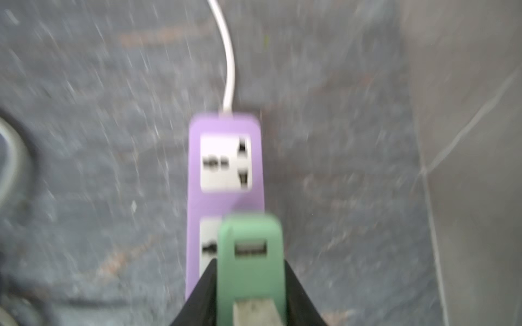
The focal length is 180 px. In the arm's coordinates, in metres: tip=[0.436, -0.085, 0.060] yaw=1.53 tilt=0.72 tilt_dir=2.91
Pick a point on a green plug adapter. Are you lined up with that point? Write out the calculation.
Green plug adapter: at (249, 254)
Where the gripper would land, going straight down: (252, 267)
Error right in the image ≈ -0.006 m
Error up in the image ≈ 0.012 m
Image right, in the arm's axes = (cos(yaw), sin(yaw)) = (cos(1.53), sin(1.53)) = (0.041, 0.999)
Image up, in the arm's axes = (-sin(yaw), cos(yaw)) = (-0.999, 0.041)
Move = error right * image right + error up * image up = -0.006 * (0.041, 0.999) + 0.012 * (-0.999, 0.041) = (-0.012, -0.006) m
Target = tip + move = (0.436, -0.085) + (-0.012, -0.006) = (0.424, -0.091) m
Distance to move = sqrt((-0.012)^2 + (-0.006)^2) = 0.013 m
Lined up (within 0.02 m)? 0.013 < 0.02, so yes
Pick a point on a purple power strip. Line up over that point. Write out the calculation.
Purple power strip: at (225, 163)
Where the gripper would land, going straight down: (252, 267)
Error right in the image ≈ -0.016 m
Error up in the image ≈ 0.054 m
Image right, in the arm's axes = (cos(yaw), sin(yaw)) = (cos(1.53), sin(1.53)) = (0.041, 0.999)
Image up, in the arm's axes = (-sin(yaw), cos(yaw)) = (-0.999, 0.041)
Move = error right * image right + error up * image up = -0.016 * (0.041, 0.999) + 0.054 * (-0.999, 0.041) = (-0.055, -0.014) m
Target = tip + move = (0.436, -0.085) + (-0.055, -0.014) = (0.381, -0.099) m
Distance to move = sqrt((-0.055)^2 + (-0.014)^2) = 0.057 m
Lined up before moving (within 0.02 m)? 0.057 >= 0.02, so no
